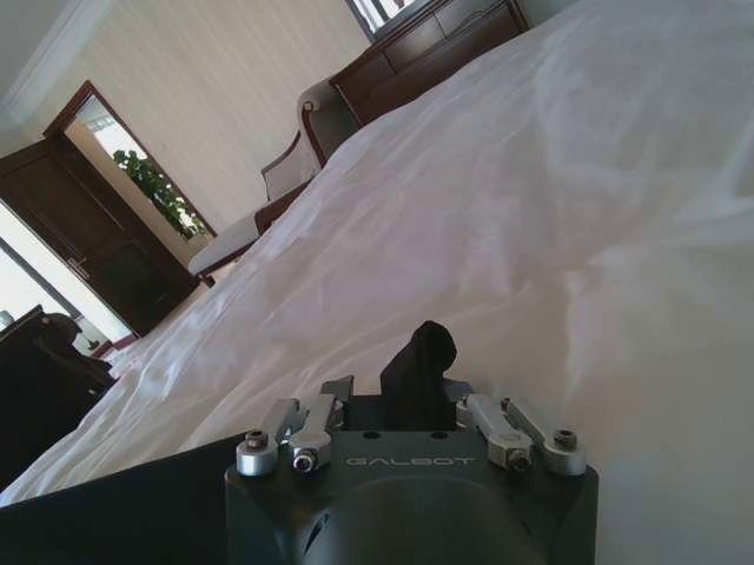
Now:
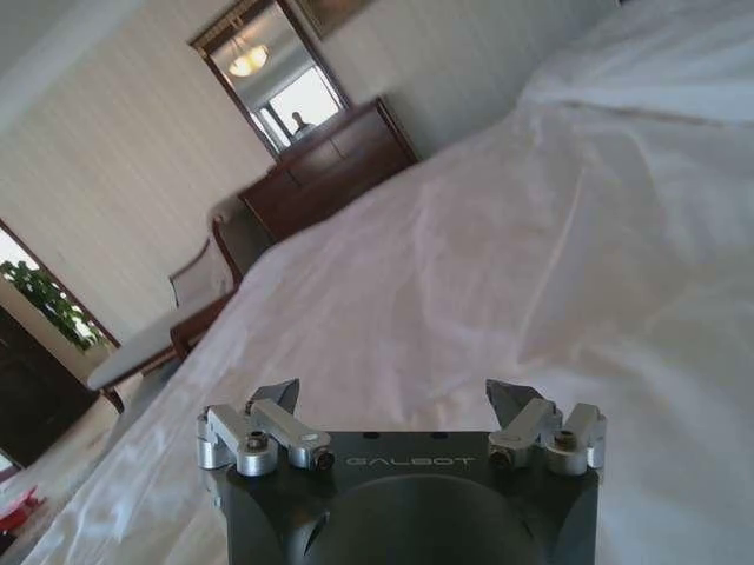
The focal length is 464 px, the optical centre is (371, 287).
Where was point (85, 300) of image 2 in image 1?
[187, 192]
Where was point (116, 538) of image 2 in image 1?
[161, 398]
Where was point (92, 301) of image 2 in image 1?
[193, 193]
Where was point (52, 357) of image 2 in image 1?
[160, 242]
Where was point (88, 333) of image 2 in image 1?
[191, 223]
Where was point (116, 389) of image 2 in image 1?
[212, 275]
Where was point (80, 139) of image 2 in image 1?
[177, 21]
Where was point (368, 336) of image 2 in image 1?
[464, 192]
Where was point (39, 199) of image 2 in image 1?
[142, 86]
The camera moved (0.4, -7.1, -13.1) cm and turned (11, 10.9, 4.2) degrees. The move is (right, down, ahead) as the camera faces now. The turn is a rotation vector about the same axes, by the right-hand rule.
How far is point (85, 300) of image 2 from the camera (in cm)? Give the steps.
Match in image 1: (187, 192)
Lens distortion: small
With the camera's turn undone = (187, 192) rotated by (-11, -10.9, -4.2) degrees = (76, 296)
Parallax in x = 76 - 85 = -9 px, too small to triangulate
Estimated depth ≈ 417.4 cm
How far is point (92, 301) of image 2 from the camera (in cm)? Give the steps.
Match in image 1: (193, 193)
Lens distortion: small
With the camera's turn undone = (193, 193) rotated by (-11, -10.9, -4.2) degrees = (83, 296)
Parallax in x = 83 - 92 = -9 px, too small to triangulate
Estimated depth ≈ 417.4 cm
